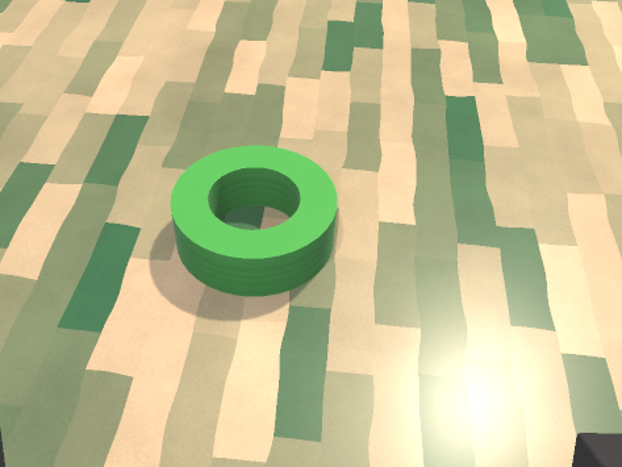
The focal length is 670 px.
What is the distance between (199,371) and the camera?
202mm

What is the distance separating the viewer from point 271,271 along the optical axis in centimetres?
21.5

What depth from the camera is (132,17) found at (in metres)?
0.353

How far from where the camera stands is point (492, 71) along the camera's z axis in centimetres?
32.7

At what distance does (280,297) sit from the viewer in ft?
0.733

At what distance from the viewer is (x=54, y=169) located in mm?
265

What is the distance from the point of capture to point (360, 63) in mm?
329

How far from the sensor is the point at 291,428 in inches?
7.48

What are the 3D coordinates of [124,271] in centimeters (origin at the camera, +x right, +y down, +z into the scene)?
(-6.5, 1.3, 22.9)

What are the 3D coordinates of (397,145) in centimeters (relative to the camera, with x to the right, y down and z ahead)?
(3.7, -3.7, 28.4)

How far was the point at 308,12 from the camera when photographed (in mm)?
363

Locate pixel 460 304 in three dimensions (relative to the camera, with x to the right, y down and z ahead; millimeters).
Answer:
(50, 24, 225)
